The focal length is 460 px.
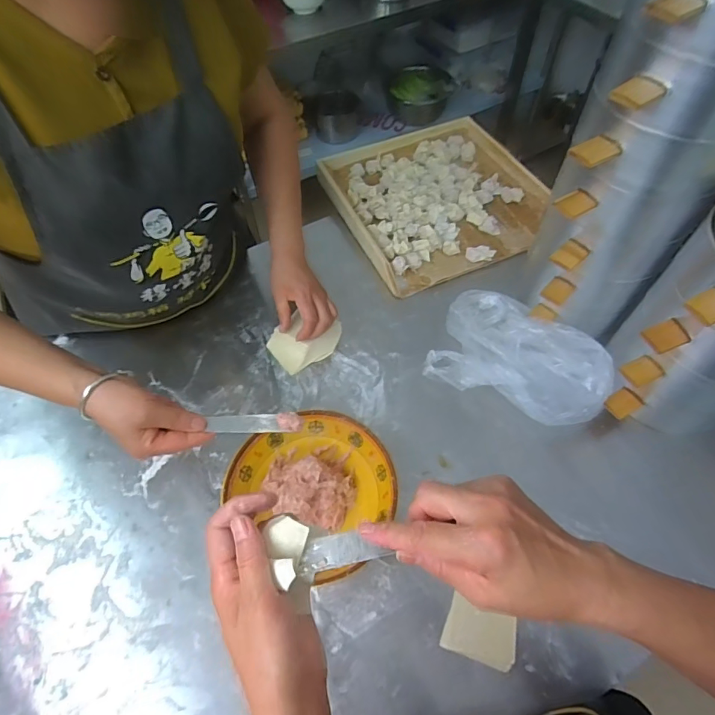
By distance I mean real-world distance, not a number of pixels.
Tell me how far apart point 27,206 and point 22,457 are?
37.6cm

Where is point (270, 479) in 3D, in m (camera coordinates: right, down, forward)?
(-0.108, 0.152, 0.571)

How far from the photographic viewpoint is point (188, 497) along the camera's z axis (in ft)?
1.99

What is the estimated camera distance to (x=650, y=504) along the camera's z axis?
0.70 metres

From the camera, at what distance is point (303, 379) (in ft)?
2.30

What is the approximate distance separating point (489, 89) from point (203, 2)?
160.1 cm

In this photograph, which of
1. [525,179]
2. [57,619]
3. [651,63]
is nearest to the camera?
[651,63]

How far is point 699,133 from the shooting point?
0.47 m

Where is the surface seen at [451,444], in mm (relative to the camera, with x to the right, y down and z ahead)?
(146, 136, 716)

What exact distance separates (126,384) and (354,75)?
182.0 centimetres

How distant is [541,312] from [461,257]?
0.576ft

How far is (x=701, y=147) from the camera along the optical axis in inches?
18.73

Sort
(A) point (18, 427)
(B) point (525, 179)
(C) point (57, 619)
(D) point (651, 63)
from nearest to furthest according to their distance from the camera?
(D) point (651, 63)
(C) point (57, 619)
(A) point (18, 427)
(B) point (525, 179)

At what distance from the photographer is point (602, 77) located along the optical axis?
0.49 metres

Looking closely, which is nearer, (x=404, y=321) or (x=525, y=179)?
(x=404, y=321)

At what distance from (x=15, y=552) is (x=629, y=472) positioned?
86.4 cm

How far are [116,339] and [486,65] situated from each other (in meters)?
1.69

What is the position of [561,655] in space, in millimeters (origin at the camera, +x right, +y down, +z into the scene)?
(224, 327, 502)

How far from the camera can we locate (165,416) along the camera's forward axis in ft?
1.56

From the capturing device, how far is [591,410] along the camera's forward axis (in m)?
0.61

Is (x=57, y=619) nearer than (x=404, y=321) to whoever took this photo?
Yes

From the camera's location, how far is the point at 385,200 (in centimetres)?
85.7

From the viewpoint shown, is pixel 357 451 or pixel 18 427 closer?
pixel 357 451
